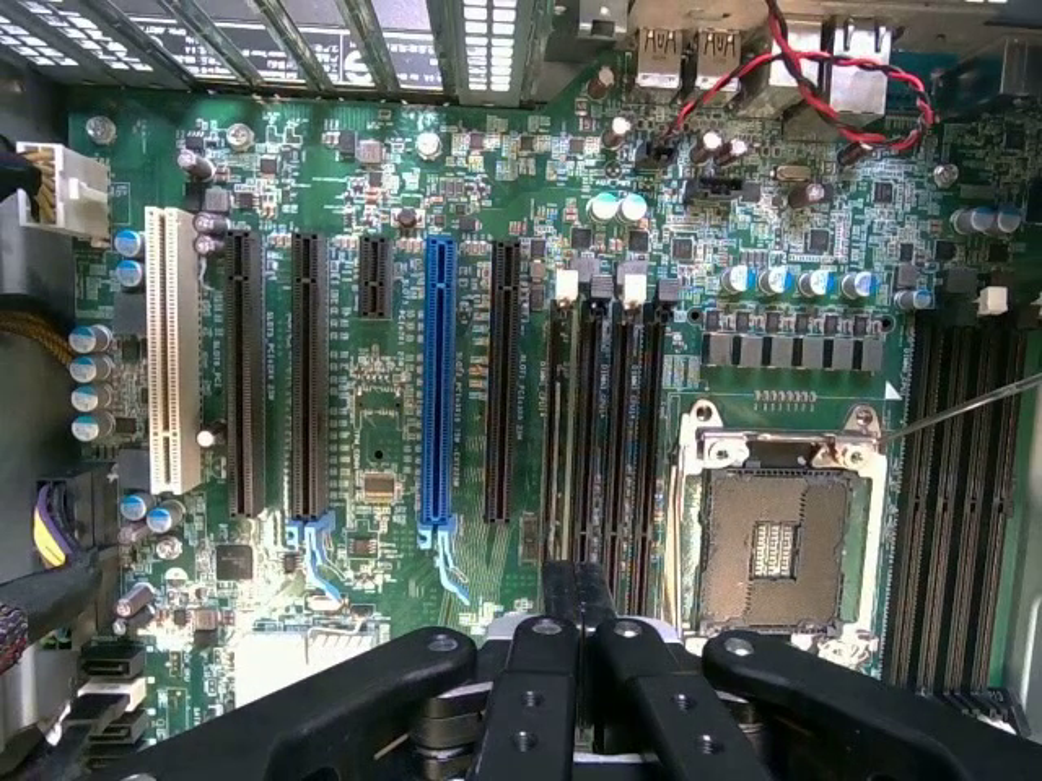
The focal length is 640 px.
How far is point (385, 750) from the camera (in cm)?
9.3
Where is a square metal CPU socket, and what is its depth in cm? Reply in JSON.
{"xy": [775, 521], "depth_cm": 21.7}
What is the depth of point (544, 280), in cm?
20.5
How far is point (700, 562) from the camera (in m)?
0.218
